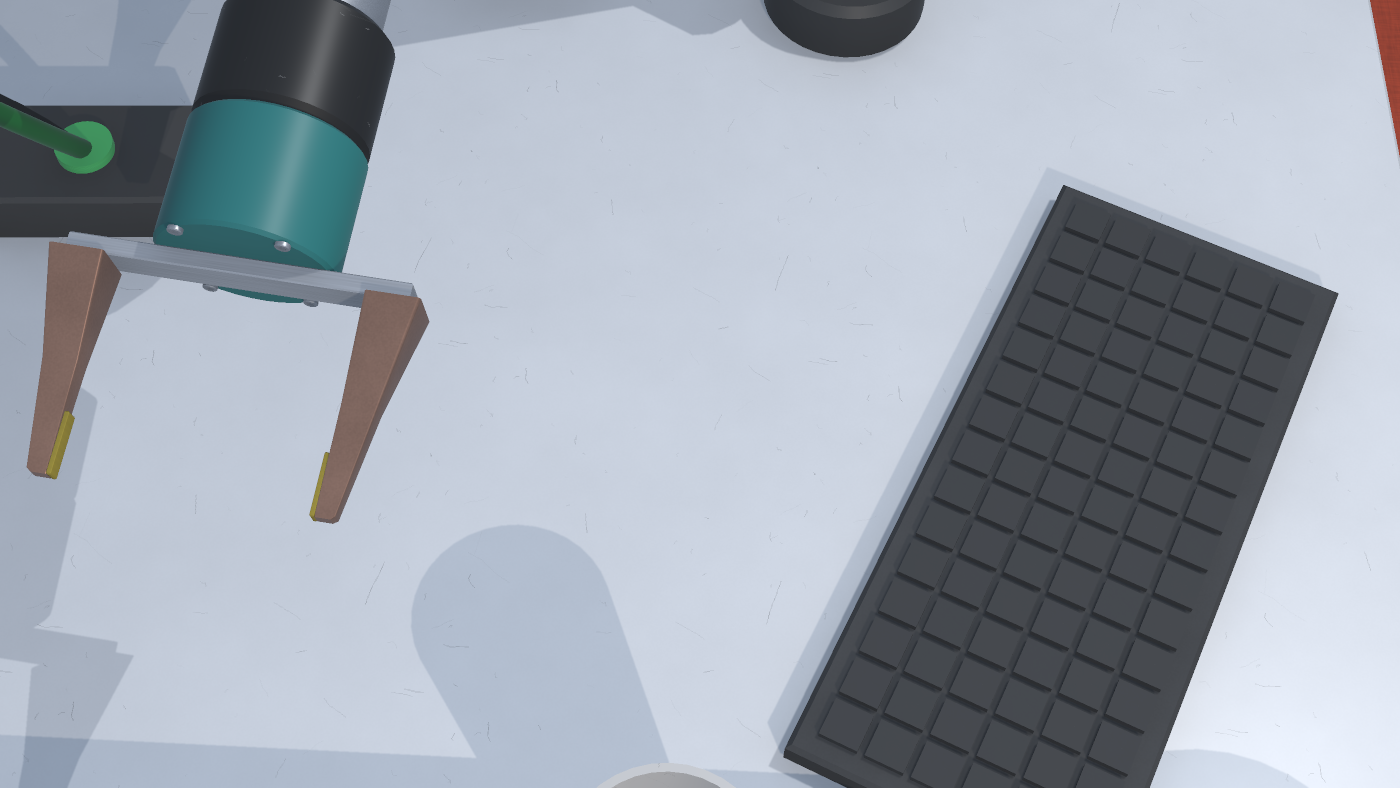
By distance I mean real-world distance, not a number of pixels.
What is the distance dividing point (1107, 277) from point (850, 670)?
22.1cm

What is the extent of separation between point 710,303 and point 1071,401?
163 mm

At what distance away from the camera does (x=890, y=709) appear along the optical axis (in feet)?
2.314

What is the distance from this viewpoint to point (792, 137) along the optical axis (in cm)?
86.7

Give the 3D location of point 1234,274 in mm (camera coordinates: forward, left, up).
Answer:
(816, -237, 53)

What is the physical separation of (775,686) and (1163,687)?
5.93 inches

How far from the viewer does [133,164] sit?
0.814 meters

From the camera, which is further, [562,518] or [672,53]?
[672,53]

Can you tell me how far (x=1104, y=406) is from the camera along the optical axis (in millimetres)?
776

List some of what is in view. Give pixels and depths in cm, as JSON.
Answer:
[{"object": "keyboard", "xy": [1071, 518], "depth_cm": 74.9}]

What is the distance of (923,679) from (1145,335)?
191 mm

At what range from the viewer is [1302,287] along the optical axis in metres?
0.813

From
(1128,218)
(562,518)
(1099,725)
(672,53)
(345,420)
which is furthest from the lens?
(672,53)

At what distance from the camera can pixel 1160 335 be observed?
0.795 meters

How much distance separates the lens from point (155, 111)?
82.9 centimetres

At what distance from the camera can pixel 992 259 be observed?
83.4cm

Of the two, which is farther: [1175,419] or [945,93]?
[945,93]

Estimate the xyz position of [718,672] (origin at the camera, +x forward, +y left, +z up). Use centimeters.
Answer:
(73.0, -0.7, -11.0)
